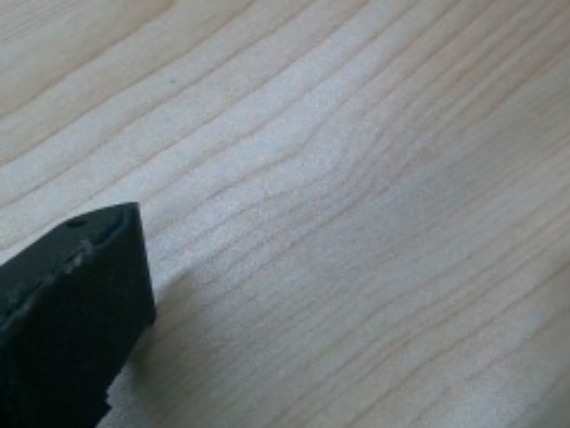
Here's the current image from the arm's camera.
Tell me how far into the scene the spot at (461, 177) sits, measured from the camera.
Along the camera's viewing axis, the spot at (461, 177) is 10.4 cm out.
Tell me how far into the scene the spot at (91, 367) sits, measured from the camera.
Along the camera's viewing axis, the spot at (91, 367) is 7.4 cm out.
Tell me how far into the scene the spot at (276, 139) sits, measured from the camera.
Along the camera's viewing axis, the spot at (276, 139) is 11.2 cm out.
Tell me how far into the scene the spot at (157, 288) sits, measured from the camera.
Along the camera's viewing axis, the spot at (157, 288) is 10.0 cm out.
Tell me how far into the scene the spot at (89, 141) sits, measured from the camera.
Along the camera's viewing axis, the spot at (89, 141) is 11.6 cm out.
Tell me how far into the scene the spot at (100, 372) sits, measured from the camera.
Along the camera's viewing axis, the spot at (100, 372) is 7.5 cm out.
